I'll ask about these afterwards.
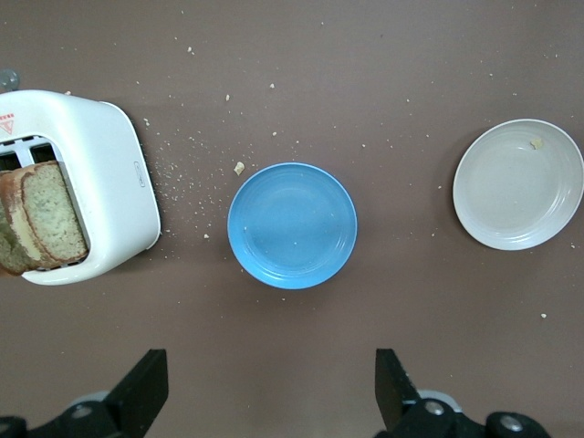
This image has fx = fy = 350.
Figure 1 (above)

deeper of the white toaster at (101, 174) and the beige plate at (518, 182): The beige plate
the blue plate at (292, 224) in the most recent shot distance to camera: 55.7 cm
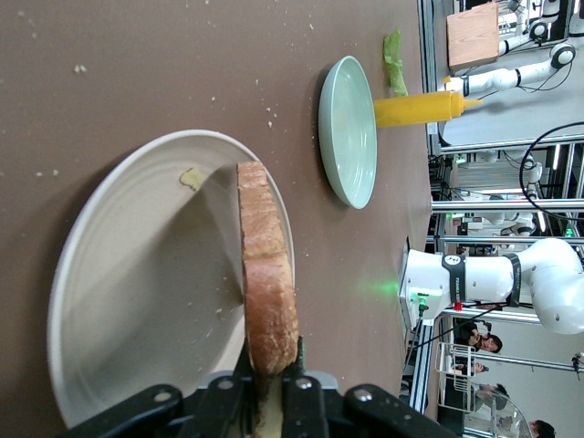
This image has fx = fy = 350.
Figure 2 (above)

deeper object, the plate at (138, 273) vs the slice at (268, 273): The plate
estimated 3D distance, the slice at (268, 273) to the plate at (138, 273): 8.9 cm
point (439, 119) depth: 57.2 cm
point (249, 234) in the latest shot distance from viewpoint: 14.6 cm
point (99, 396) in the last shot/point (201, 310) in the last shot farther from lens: Point (201, 310) in the last shot
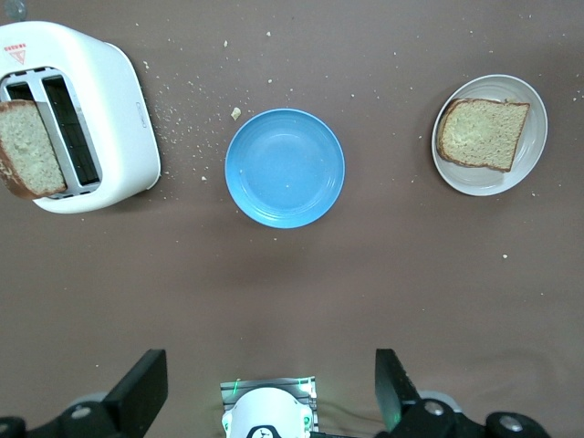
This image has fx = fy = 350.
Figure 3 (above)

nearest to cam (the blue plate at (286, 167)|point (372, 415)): The blue plate at (286, 167)
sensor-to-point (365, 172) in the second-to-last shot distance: 53.4 cm
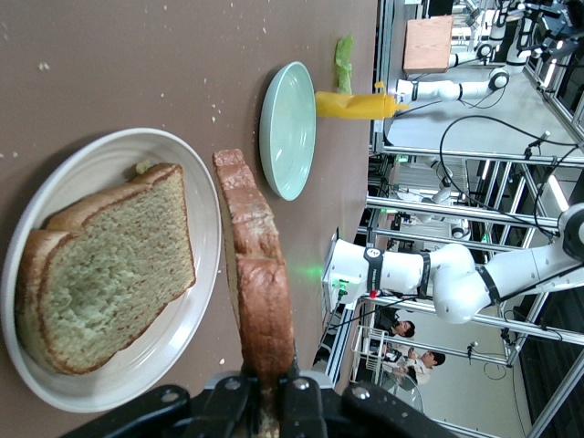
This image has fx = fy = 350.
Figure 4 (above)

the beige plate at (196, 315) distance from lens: 33.3 cm
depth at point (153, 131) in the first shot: 53.4 cm
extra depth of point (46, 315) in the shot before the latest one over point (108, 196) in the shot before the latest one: 21.4 cm
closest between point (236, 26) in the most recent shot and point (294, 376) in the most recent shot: Point (294, 376) in the most recent shot
